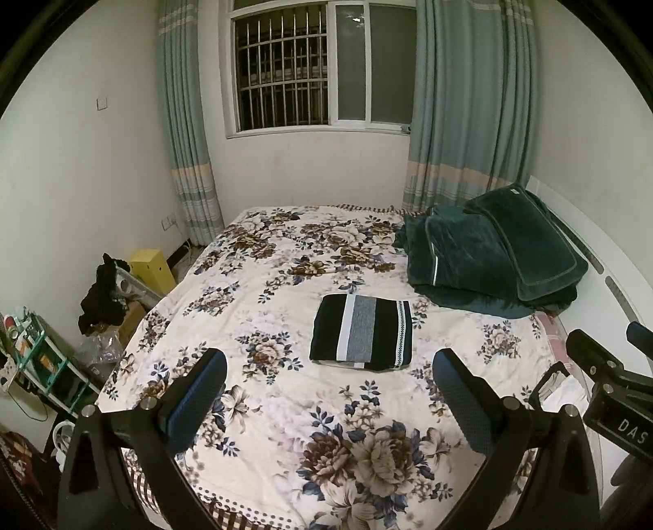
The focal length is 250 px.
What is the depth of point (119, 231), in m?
1.23
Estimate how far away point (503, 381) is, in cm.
59.5
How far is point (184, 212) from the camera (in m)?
1.79
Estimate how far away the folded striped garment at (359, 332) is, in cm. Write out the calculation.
Physical size: about 28.5 cm
Opposite edges: (313, 326), (412, 339)
Size in the image = sqrt((412 - 313)^2 + (339 - 326)^2) = 100 px
Depth = focal length * physical size / size in the image = 250 * 28.5 / 100 = 71.2 cm
